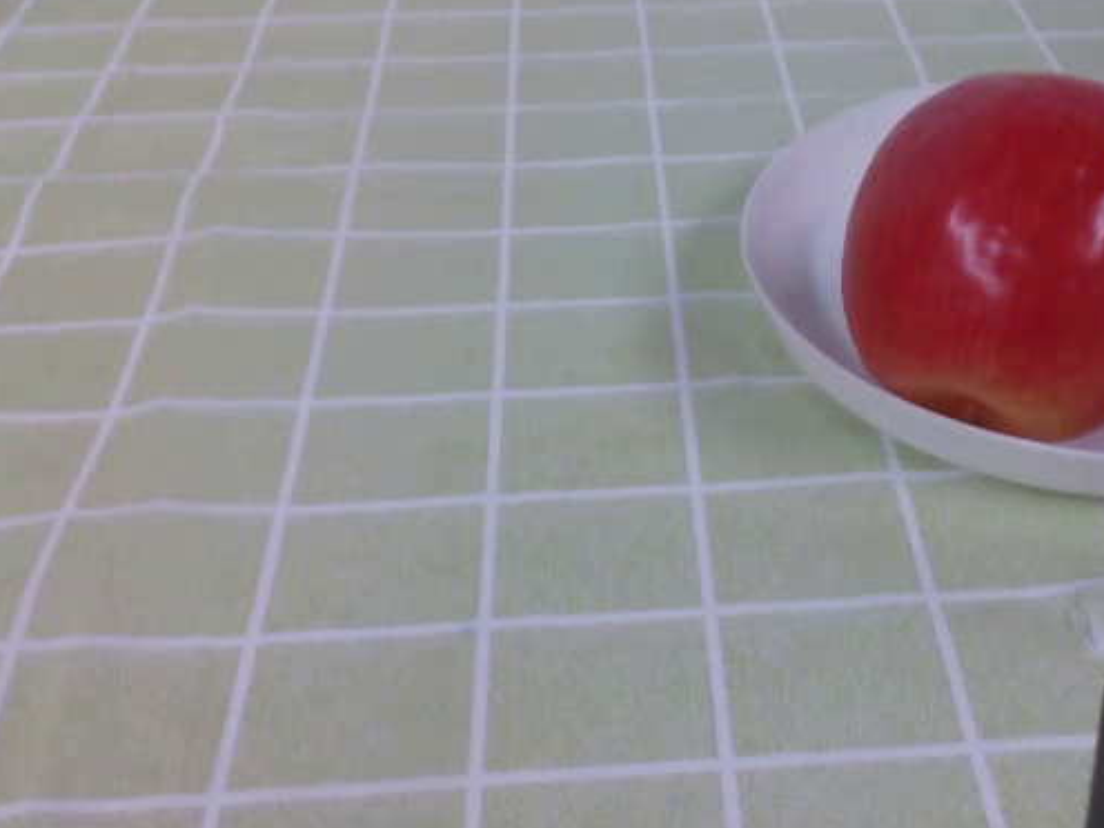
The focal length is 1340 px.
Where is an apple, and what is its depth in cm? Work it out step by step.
Pixel: (1029, 259)
Opposite edges: (978, 426), (1085, 79)
Apparent size = √((1085 - 978)² + (426 - 79)²) = 363 px
True size ≈ 7.7 cm
Distance from the camera = focal length · true size / apparent size = 1340 · 7.7 / 363 = 28.4 cm
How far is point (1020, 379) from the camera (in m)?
0.287
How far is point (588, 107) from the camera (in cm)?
46.3
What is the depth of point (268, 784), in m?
0.258
